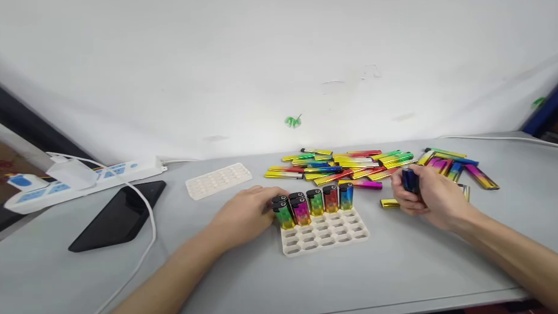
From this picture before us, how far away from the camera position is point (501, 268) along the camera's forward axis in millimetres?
167

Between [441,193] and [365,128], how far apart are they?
0.981ft

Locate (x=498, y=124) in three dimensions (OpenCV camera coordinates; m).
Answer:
(0.577, -0.115, 0.406)

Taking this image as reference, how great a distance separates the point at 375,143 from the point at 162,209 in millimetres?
491

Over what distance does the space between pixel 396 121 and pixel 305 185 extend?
1.008 feet

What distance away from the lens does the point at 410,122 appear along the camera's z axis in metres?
0.424

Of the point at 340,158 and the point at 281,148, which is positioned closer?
the point at 340,158

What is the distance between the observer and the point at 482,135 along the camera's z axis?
426 mm

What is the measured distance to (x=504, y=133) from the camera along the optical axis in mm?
418

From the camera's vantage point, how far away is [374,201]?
0.997 ft

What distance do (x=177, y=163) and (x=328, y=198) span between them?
43.4 centimetres

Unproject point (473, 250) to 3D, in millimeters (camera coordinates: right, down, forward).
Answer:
(230, 149, 187)

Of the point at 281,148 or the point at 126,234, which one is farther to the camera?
the point at 281,148

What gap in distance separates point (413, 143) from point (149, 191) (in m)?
0.625

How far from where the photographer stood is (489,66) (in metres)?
0.333

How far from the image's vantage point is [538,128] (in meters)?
0.394

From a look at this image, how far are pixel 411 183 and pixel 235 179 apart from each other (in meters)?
0.324

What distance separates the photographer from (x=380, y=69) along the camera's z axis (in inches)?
14.26

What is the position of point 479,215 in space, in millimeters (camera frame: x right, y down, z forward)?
(222, 86, 173)

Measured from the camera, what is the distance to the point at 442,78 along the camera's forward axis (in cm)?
35.4
